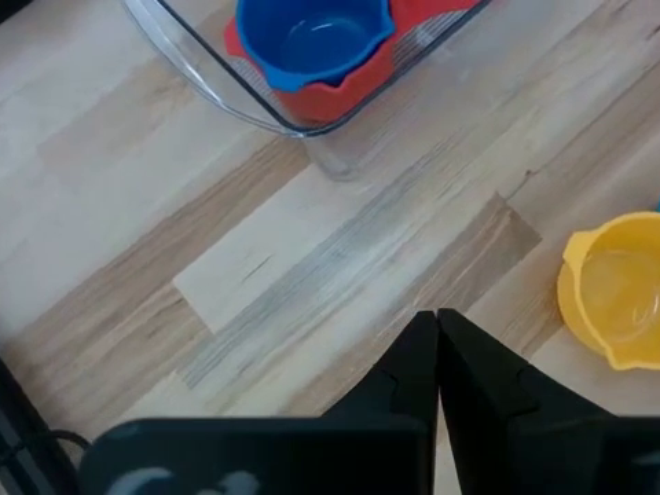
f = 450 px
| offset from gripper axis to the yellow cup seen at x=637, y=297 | 13.2 cm to the right and 5.8 cm down |
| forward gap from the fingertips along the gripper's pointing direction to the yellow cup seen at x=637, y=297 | 13.8 cm |
